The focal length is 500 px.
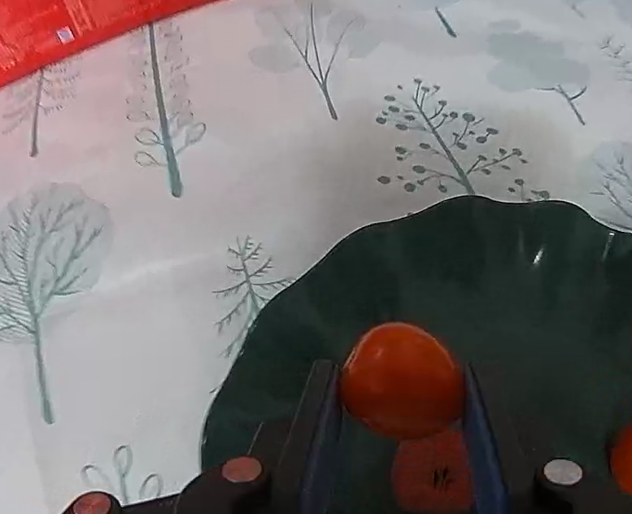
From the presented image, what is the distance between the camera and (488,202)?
202 mm

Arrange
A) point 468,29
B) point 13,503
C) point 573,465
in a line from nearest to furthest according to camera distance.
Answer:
point 573,465 < point 13,503 < point 468,29

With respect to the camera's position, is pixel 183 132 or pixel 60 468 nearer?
pixel 60 468

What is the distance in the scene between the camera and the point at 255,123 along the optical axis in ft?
0.85

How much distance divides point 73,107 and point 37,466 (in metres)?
0.20

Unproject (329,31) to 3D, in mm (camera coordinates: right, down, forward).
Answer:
(5, -140, 290)

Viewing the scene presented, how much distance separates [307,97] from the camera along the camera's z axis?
10.49 inches

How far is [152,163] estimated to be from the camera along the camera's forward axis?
0.25 m

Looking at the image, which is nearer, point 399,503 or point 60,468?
point 399,503

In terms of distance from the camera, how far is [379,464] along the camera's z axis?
17.7cm

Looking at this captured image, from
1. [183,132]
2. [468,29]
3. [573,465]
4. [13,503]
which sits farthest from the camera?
[468,29]

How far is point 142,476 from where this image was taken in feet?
0.61

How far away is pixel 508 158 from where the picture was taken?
0.798ft

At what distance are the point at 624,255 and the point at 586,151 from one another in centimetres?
8.0

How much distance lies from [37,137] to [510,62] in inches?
11.60

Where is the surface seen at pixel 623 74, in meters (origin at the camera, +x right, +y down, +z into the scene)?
(0.201, -0.123, 0.271)

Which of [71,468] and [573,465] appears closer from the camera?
[573,465]

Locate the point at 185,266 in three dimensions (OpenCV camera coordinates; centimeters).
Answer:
(-6.0, 0.4, 22.6)

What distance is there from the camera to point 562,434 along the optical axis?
17.5cm

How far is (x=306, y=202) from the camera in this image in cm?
23.7

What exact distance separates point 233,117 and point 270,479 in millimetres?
217

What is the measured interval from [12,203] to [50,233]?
0.04m
